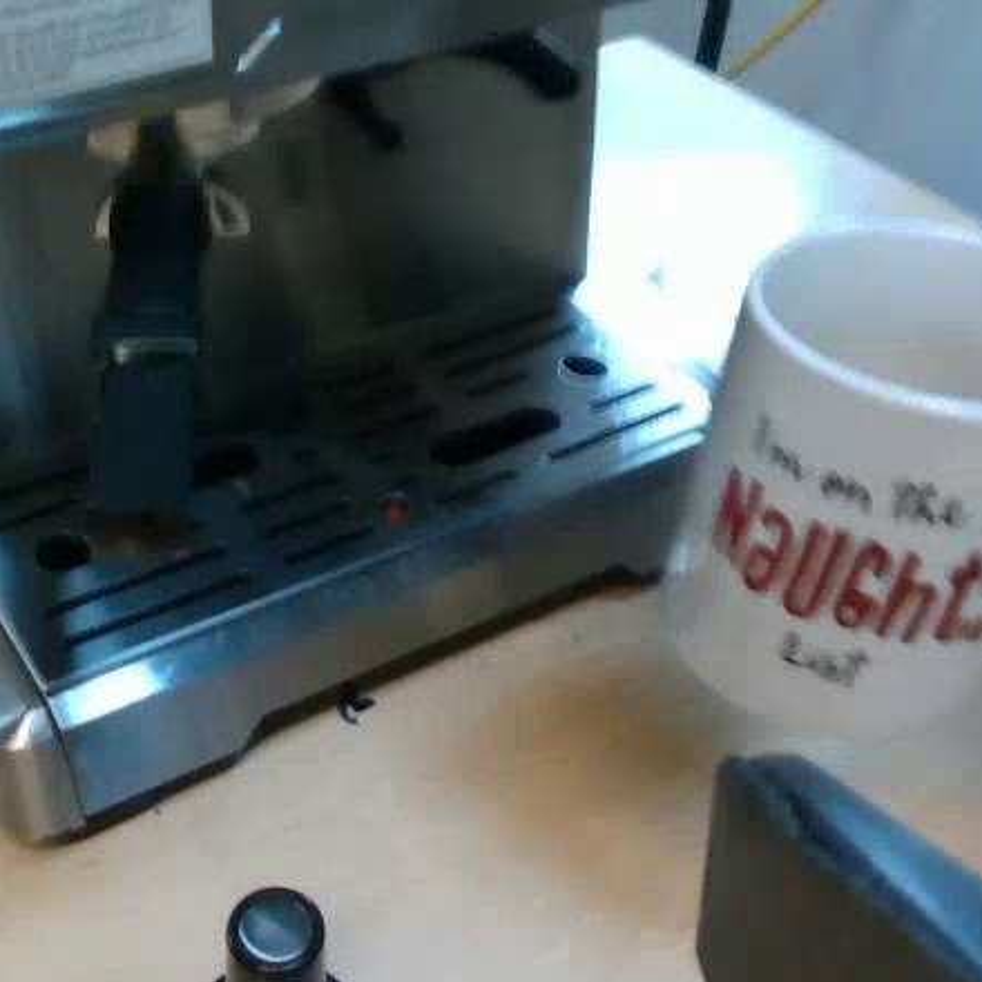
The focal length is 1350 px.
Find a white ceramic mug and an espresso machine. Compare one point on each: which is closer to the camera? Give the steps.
White ceramic mug: at (831, 585), depth ≈ 30.1 cm
Espresso machine: at (226, 402), depth ≈ 50.9 cm
Compare the depths: 30.1 < 50.9
Closer: white ceramic mug
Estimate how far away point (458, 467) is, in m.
0.48
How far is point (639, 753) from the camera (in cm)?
46.3
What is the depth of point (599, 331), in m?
0.55
